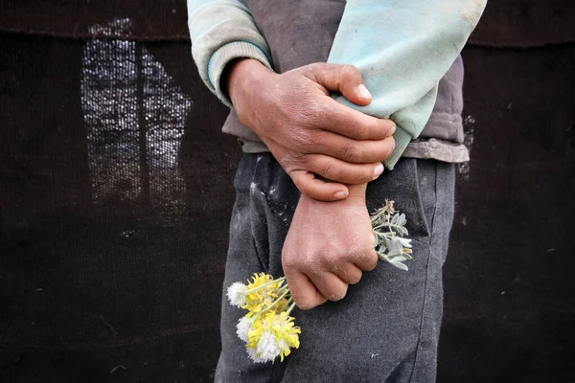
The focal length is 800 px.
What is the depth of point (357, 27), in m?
0.604
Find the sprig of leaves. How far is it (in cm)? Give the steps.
Pixel: (391, 236)
Edges: (385, 200), (400, 268)
Size in pixels = √((400 - 385)² + (268 - 200)²) = 70 px
True size ≈ 5.4 cm
Depth = focal length · true size / size in pixels = 800 · 5.4 / 70 = 61.7 cm
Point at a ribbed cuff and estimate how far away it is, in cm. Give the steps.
Pixel: (228, 57)
Edges: (211, 82), (253, 44)
Size in pixels = √((253 - 211)² + (82 - 44)²) = 57 px
True size ≈ 4.7 cm
Depth = focal length · true size / size in pixels = 800 · 4.7 / 57 = 66.0 cm
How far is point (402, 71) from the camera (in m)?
0.597
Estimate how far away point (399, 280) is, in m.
0.637
